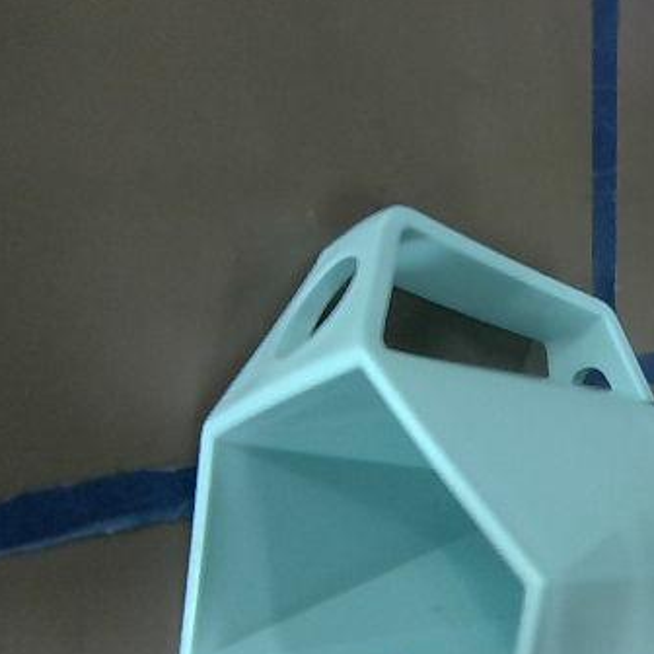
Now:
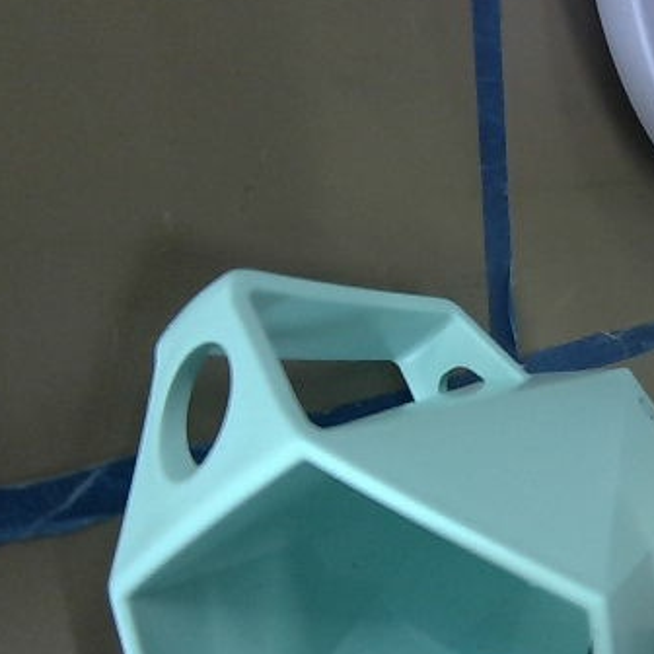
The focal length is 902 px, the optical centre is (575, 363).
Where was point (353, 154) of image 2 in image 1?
[478, 158]
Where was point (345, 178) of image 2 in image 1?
[470, 181]
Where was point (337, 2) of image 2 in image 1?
[472, 9]
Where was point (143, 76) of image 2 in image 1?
[296, 78]
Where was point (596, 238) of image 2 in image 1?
out of view
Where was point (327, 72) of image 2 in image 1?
[460, 78]
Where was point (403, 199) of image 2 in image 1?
[521, 203]
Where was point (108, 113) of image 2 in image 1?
[264, 113]
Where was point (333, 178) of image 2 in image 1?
[460, 181]
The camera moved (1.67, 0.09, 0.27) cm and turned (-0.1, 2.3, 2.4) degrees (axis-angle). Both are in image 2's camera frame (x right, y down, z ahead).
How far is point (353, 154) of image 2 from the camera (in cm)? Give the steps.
In image 1: (478, 158)
Lens distortion: small
With the camera's turn undone = (478, 158) rotated by (0.1, -2.3, -2.4) degrees = (433, 160)
Parallax in x = 433 - 353 = 80 px
Pixels from centre = 433 - 575 = -142 px
Depth = (focal length × move right - pixels from centre × move ahead) / parallax = (902 × 1.67 - (-142) × 0.27) / 80 = (1506.34 - (-38.34)) / 80 = 1544.68 / 80 = 19.3 cm
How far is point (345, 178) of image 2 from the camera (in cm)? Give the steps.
In image 1: (470, 181)
Lens distortion: small
With the camera's turn undone = (470, 181) rotated by (0.1, -2.3, -2.4) degrees = (425, 184)
Parallax in x = 425 - 345 = 80 px
Pixels from centre = 425 - 575 = -150 px
Depth = (focal length × move right - pixels from centre × move ahead) / parallax = (902 × 1.67 - (-150) × 0.27) / 80 = (1506.34 - (-40.5)) / 80 = 1546.84 / 80 = 19.3 cm
